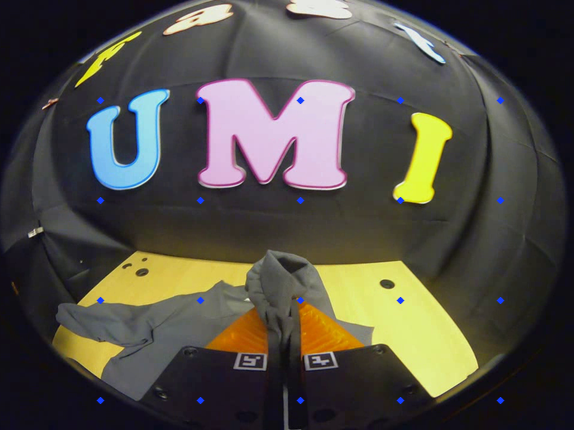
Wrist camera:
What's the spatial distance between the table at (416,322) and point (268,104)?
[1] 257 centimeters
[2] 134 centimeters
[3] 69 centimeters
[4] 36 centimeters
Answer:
3
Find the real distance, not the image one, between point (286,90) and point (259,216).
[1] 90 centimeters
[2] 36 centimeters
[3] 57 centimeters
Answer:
2
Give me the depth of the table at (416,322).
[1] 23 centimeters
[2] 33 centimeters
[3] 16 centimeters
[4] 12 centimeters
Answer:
2
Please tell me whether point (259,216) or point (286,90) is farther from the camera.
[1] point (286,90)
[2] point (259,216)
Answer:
2
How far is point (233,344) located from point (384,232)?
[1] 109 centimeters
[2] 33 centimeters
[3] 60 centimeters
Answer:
3
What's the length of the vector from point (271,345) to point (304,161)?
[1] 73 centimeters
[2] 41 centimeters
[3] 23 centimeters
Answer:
2
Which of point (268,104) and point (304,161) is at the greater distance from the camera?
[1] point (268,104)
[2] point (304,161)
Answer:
2
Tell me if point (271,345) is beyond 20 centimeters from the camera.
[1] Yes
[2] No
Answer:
2
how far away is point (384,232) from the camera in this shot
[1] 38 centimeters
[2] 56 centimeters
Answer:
2
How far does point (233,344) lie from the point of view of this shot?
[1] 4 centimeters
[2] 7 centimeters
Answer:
2
